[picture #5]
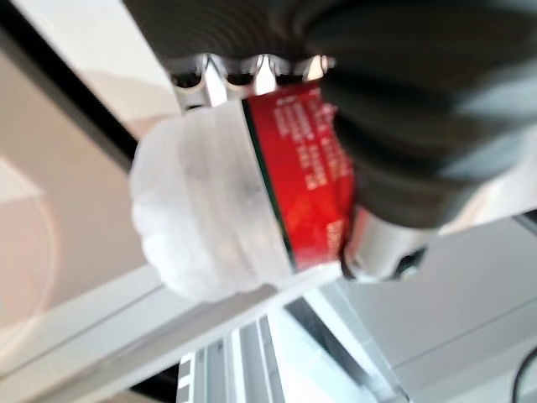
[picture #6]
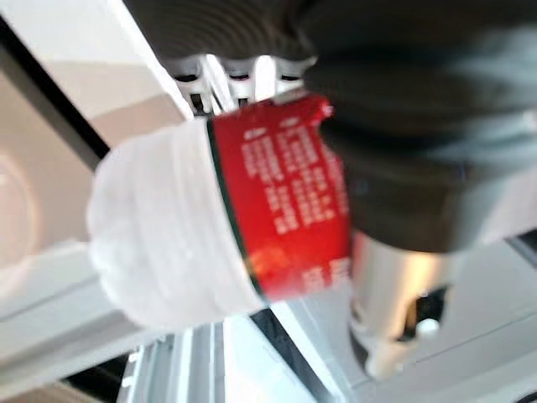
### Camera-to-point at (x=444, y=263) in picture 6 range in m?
The point at (x=444, y=263) in picture 6 sits about 0.066 m away.

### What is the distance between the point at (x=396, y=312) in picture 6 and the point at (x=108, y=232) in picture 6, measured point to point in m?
Best guess: 0.090 m.

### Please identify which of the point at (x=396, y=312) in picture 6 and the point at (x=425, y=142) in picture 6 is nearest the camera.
The point at (x=425, y=142) in picture 6, I think.

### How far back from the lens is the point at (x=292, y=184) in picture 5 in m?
About 0.087 m from the camera.

